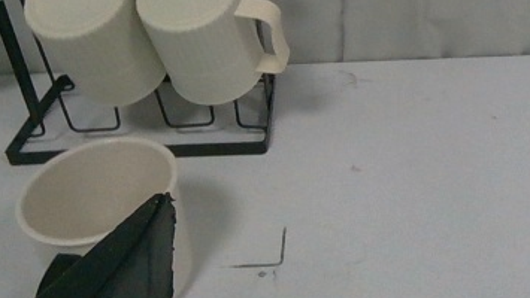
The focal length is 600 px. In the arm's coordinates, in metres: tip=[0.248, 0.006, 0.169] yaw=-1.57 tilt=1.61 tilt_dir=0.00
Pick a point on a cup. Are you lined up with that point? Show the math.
Cup: pixel (97, 198)
Spot straight below the gripper: below the image
Offset right in the image: about -0.182 m
Offset up in the image: about 0.237 m
Image right, in the arm's axes = (cos(yaw), sin(yaw)) = (cos(-1.57), sin(-1.57)) = (0.001, -1.000)
Image up, in the arm's axes = (-sin(yaw), cos(yaw)) = (1.000, 0.001)
Move = offset right * image right + offset up * image up = -0.182 * (0.001, -1.000) + 0.237 * (1.000, 0.001) = (0.237, 0.182) m
Target = tip + move = (0.248, 0.006) + (0.237, 0.182) = (0.485, 0.188) m
Length of the move = sqrt(0.237^2 + 0.182^2) = 0.299 m
Lined up (within 0.02 m)? 0.299 >= 0.02, so no
